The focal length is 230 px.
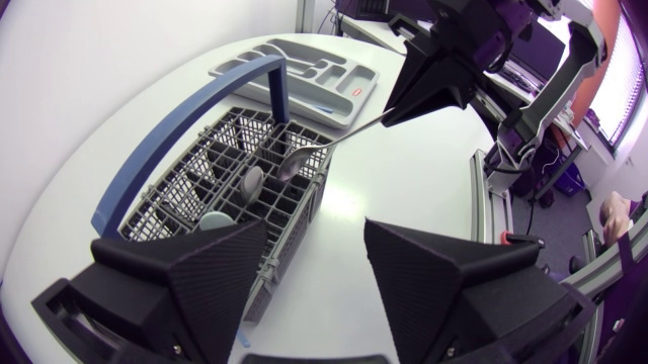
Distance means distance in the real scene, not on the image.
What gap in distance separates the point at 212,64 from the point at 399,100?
64.4cm

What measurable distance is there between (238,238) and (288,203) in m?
0.13

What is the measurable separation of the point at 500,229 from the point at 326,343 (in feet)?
1.07

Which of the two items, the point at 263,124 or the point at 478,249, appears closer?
the point at 478,249

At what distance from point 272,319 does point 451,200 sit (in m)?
0.35

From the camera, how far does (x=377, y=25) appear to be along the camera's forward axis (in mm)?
1109

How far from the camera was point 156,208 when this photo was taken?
179mm

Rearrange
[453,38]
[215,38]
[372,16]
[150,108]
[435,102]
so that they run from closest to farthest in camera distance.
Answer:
1. [453,38]
2. [435,102]
3. [150,108]
4. [215,38]
5. [372,16]

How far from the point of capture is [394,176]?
389mm

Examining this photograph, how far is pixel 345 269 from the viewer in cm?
27.8

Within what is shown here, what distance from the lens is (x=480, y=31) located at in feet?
0.38

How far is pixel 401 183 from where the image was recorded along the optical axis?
1.244 feet

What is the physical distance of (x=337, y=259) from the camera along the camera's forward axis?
0.939 ft

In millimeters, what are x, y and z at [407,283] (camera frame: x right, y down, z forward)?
(30, 39, 64)

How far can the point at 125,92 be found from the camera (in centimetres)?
47.4

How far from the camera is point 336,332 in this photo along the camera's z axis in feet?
0.73

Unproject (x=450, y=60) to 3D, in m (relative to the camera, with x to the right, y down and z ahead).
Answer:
(0.112, -0.087, 0.151)

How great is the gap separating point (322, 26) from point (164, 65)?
1127 mm

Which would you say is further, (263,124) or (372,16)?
(372,16)

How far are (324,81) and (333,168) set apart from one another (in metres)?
0.27

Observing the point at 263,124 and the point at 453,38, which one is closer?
the point at 453,38

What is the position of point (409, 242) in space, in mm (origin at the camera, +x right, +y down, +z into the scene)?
(31, 25, 68)

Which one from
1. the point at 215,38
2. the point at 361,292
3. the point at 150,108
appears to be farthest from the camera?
the point at 215,38
